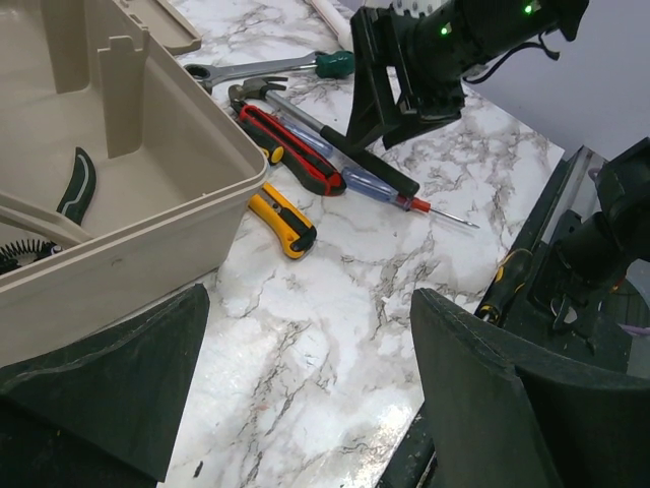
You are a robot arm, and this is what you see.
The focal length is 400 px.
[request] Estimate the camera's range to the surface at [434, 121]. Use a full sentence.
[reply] The z-distance from the camera to the surface at [434, 121] is 37.1 cm.
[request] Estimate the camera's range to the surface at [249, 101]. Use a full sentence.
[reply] The z-distance from the camera to the surface at [249, 101] is 47.3 cm.
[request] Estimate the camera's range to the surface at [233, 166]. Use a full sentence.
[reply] The z-distance from the camera to the surface at [233, 166] is 26.9 cm.
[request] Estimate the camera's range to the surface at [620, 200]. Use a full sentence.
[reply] The z-distance from the camera to the surface at [620, 200] is 36.7 cm.
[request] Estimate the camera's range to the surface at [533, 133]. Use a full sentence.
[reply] The z-distance from the camera to the surface at [533, 133] is 65.8 cm.
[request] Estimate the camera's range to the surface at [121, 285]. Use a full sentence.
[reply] The z-distance from the camera to the surface at [121, 285] is 23.2 cm.
